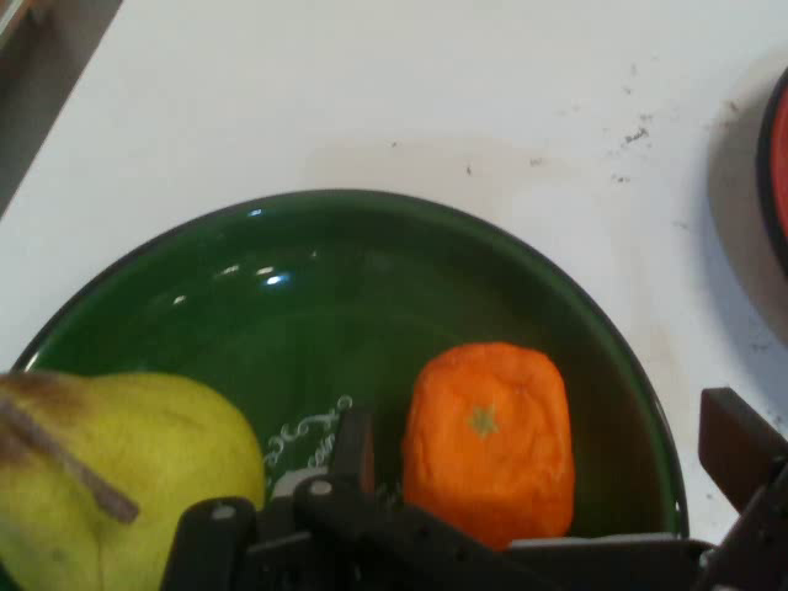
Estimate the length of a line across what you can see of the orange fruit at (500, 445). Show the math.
True size ≈ 4.9 cm
Opposite edges: (403, 445), (571, 445)
Apparent size = 571 - 403 = 168 px
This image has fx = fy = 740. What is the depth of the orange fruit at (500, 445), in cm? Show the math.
Depth = focal length * true size / apparent size = 740 * 4.9 / 168 = 21.6 cm
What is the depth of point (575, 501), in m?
0.248
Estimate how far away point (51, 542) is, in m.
0.184
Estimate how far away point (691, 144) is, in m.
0.329
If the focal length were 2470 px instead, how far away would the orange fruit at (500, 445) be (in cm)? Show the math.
Depth = focal length * true size / apparent size = 2470 * 4.9 / 168 = 72.0 cm
